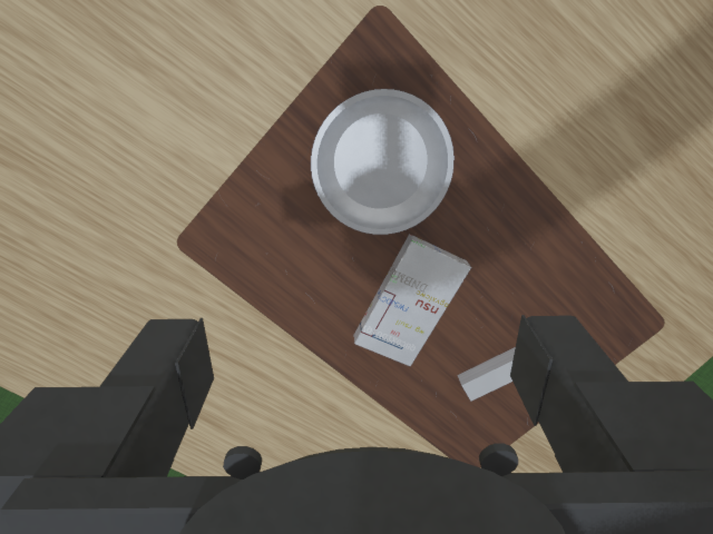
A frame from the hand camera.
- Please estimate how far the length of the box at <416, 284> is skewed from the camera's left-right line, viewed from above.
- 64 deg.
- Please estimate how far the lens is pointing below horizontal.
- 69 deg.
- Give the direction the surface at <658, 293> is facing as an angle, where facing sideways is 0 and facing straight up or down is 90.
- 90 deg.
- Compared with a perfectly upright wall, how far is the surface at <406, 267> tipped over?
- 89 deg.
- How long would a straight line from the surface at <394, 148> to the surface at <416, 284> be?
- 0.12 metres.
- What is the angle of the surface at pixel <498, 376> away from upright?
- 90 deg.
